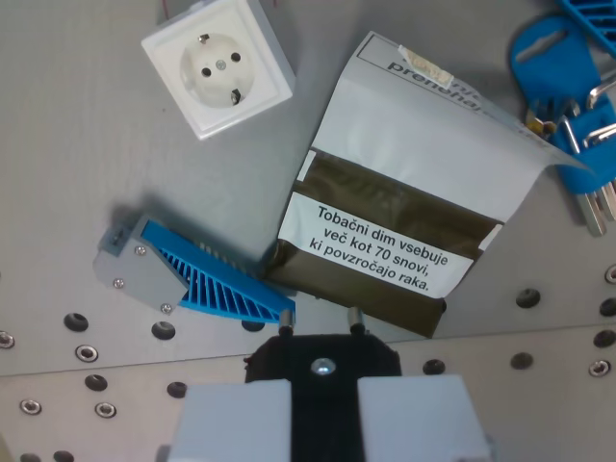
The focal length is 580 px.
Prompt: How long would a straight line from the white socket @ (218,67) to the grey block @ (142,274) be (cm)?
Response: 14.2 centimetres

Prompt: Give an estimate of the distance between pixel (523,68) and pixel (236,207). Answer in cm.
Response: 20.6 centimetres

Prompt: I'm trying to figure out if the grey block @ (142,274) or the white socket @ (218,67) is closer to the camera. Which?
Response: the white socket

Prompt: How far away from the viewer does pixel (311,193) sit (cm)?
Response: 39.6 centimetres

